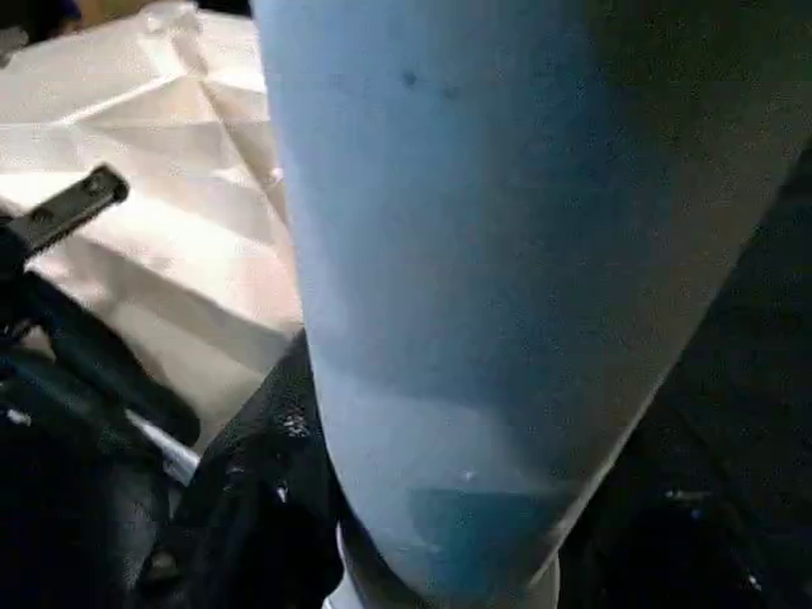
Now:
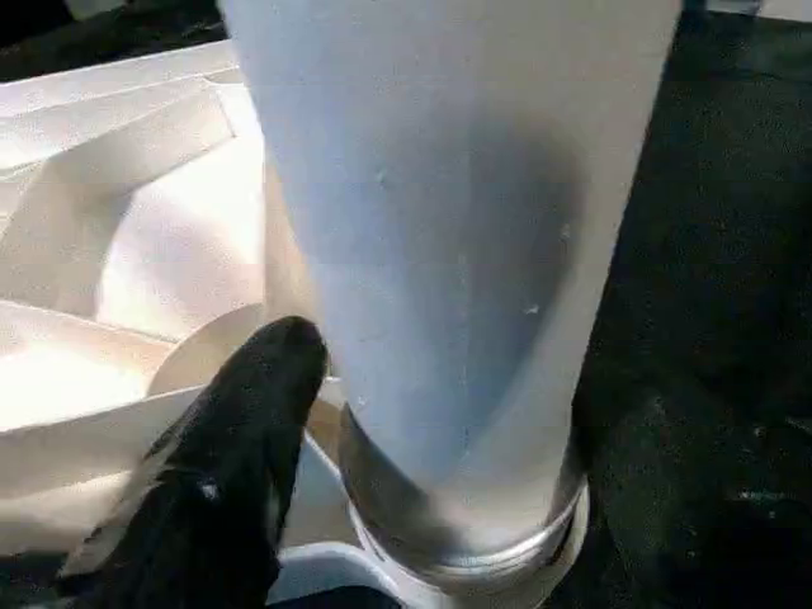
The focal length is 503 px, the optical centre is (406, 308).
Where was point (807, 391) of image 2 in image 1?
out of view
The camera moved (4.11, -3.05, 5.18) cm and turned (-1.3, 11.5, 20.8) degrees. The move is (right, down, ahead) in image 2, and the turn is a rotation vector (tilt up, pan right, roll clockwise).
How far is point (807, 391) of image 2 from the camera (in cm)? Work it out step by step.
Match in image 1: out of view, so can't triangulate
Depth by eye ≈ 18.5 cm
